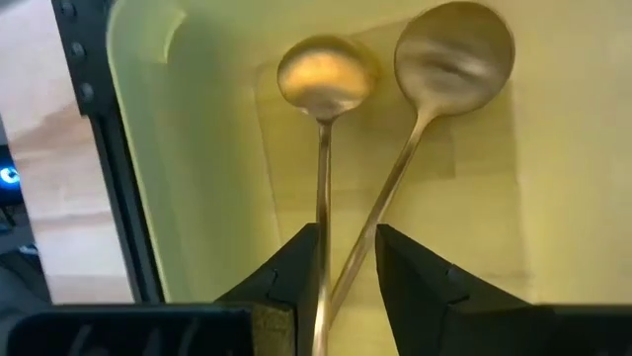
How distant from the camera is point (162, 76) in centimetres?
10.6

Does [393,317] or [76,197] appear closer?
[393,317]

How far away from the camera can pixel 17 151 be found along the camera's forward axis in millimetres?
220

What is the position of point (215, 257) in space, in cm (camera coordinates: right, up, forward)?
(-4.3, -3.2, 13.2)

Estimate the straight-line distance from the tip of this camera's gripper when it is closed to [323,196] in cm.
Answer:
3.8

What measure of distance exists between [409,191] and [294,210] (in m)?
0.054

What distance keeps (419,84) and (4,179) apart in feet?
5.336

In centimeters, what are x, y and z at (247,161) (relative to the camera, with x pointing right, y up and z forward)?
(-3.4, 0.9, 15.2)

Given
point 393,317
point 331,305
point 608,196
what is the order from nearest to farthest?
point 393,317, point 608,196, point 331,305

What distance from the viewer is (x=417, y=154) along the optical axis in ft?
0.431

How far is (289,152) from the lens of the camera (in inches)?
5.91

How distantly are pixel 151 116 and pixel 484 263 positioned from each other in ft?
0.449

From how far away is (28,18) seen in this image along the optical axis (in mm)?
190

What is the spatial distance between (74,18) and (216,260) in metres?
0.133

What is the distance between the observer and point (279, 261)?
2.97 inches

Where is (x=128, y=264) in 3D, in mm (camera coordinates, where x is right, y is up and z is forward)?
(-104, -46, 173)

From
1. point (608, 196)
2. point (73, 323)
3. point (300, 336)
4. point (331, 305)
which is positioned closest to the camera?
point (73, 323)

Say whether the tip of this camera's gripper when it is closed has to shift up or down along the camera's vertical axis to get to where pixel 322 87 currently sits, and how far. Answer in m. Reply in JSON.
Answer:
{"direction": "up", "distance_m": 0.054}

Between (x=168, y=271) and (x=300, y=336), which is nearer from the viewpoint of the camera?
(x=300, y=336)

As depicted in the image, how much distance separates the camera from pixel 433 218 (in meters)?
0.134

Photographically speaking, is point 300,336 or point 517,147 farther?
point 517,147

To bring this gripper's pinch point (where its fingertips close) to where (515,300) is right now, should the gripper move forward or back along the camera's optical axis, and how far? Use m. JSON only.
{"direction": "back", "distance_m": 0.050}

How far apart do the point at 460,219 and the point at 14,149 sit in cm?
28.8

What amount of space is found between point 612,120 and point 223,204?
0.484 feet

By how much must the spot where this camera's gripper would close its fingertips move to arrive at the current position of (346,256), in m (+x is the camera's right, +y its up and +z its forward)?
(0.003, -0.016, 0.041)

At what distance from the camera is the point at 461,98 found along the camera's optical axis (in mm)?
104

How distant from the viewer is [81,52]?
0.495 feet
